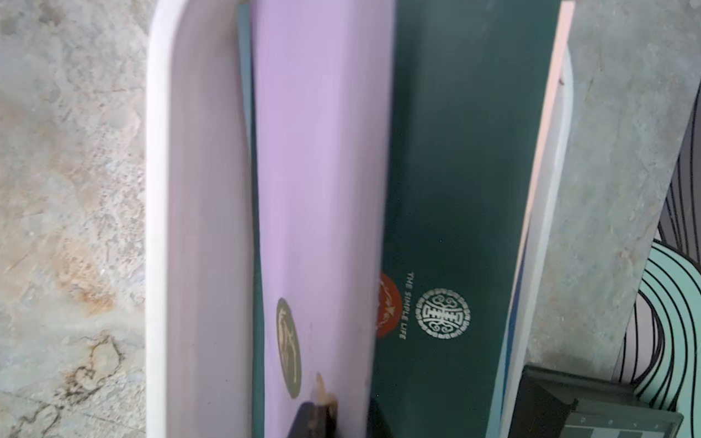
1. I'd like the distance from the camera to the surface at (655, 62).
Approx. 286 millimeters
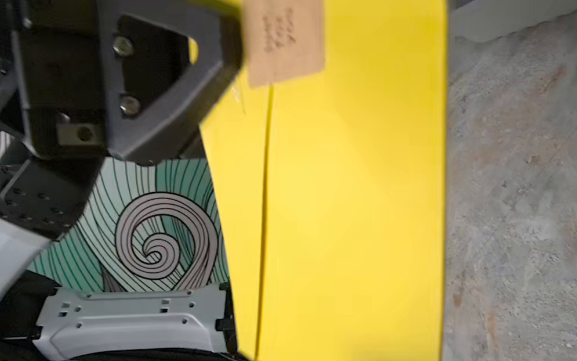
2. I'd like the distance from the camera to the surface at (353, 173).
Approx. 97 millimeters
